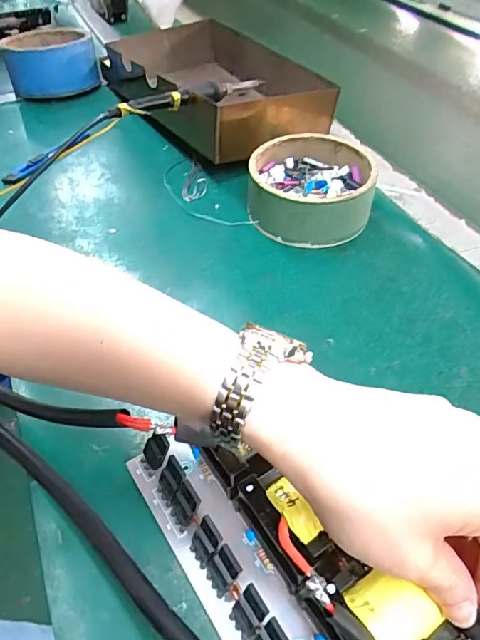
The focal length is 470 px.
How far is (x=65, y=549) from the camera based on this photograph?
272 millimetres

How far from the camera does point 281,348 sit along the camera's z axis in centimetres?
19.1

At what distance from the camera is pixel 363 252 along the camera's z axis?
43.8 centimetres

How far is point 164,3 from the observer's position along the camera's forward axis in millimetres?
708

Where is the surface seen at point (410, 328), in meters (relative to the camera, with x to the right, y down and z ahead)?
(0.136, 0.007, 0.376)

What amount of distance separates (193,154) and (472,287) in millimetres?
333

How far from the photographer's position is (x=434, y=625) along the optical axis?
21.2 centimetres

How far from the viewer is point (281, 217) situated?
42.8cm

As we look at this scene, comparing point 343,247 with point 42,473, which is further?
point 343,247

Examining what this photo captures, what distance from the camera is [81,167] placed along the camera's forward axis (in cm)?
53.3

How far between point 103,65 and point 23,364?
1.888ft

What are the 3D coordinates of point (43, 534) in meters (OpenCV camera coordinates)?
(-0.113, 0.123, 0.272)

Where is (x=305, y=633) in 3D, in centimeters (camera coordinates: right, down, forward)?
(3.3, 15.9, 24.0)

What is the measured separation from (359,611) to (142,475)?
0.144 metres

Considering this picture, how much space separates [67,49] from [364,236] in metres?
0.475

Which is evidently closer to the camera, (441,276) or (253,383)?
(253,383)

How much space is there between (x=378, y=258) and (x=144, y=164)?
283 millimetres

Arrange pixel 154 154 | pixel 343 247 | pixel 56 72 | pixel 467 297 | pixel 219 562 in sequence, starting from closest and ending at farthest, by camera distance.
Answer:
pixel 219 562, pixel 467 297, pixel 343 247, pixel 154 154, pixel 56 72

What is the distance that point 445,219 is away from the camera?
46.4 cm

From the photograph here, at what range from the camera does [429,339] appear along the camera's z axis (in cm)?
36.9

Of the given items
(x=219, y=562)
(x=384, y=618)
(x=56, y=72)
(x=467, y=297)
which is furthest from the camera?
(x=56, y=72)

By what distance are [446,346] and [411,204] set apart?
18.2 cm

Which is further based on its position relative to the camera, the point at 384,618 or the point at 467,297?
the point at 467,297
